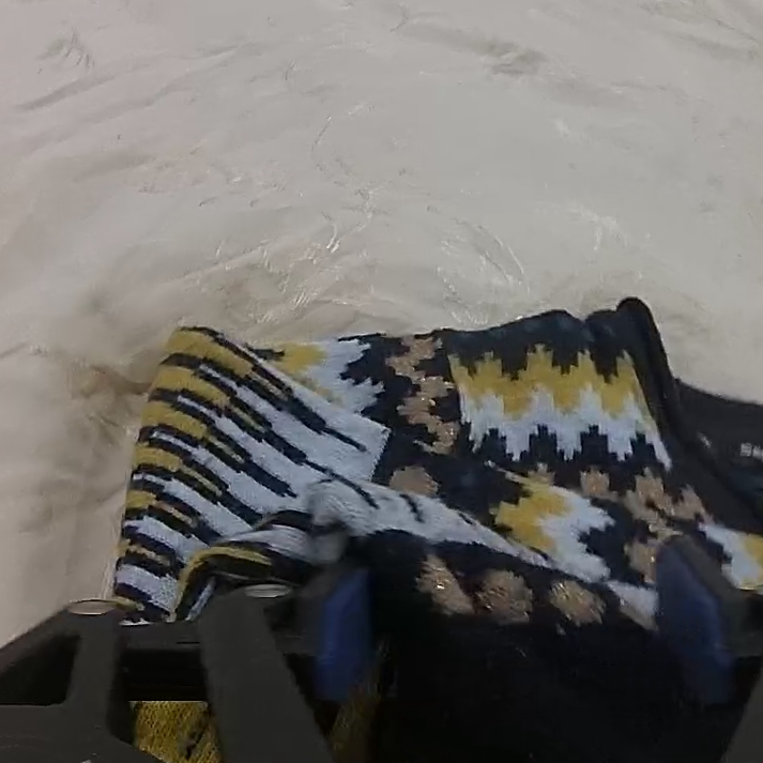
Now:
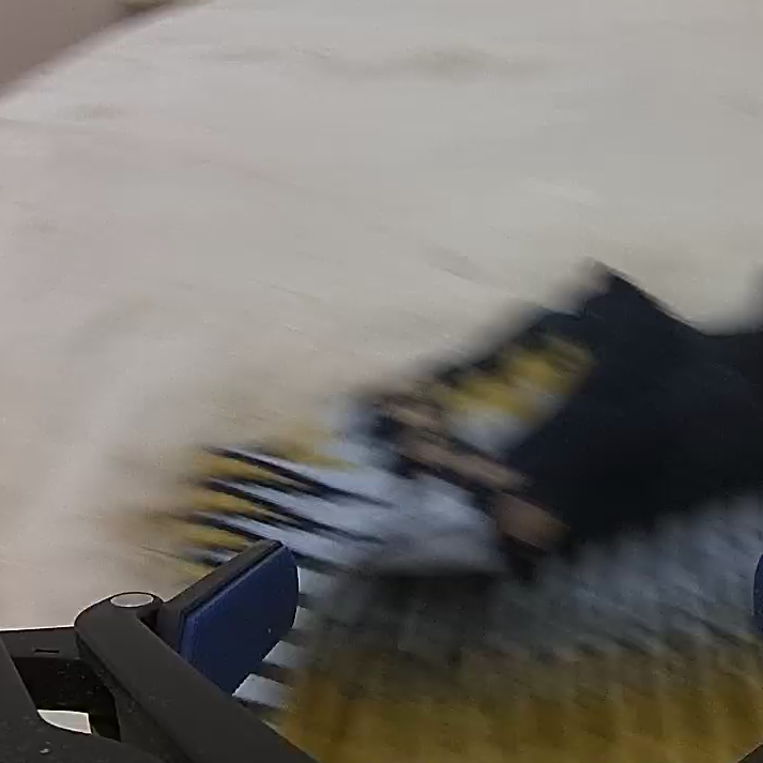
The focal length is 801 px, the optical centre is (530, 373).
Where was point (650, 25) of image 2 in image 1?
[698, 98]
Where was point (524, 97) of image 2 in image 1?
[573, 117]
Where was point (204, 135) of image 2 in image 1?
[257, 26]
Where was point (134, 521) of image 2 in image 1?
[88, 373]
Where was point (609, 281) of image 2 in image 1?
[632, 314]
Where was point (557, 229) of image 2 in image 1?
[583, 248]
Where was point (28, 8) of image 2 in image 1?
out of view
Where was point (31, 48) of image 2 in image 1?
out of view
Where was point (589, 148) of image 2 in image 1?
[625, 186]
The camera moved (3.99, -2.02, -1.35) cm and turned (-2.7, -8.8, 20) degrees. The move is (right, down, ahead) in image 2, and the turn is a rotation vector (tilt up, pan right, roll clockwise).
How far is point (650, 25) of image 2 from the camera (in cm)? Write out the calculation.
Match in image 1: (698, 98)
Lens distortion: too large to triangulate
Depth ≈ 58.2 cm
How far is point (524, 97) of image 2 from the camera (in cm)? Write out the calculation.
Match in image 1: (573, 117)
Lens distortion: too large to triangulate
Depth ≈ 46.5 cm
